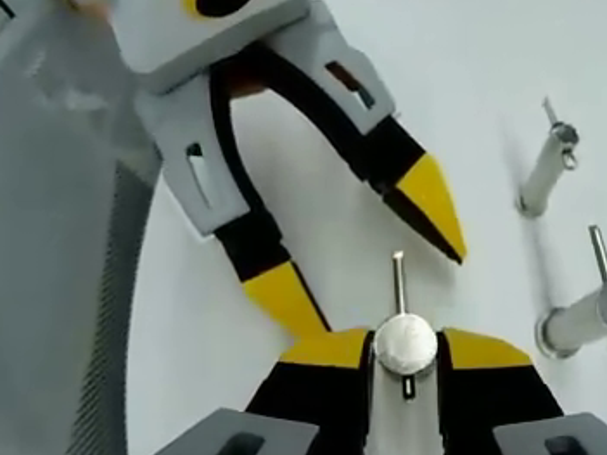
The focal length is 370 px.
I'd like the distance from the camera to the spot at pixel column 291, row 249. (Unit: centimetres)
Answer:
20.0 cm.
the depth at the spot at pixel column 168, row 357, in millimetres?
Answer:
193 mm.
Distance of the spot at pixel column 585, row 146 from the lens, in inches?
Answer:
6.8 in.
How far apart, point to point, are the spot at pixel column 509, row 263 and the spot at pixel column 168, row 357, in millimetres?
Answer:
192 mm.
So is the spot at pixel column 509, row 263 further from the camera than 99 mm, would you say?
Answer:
Yes.
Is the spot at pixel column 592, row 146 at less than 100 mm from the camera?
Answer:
No.
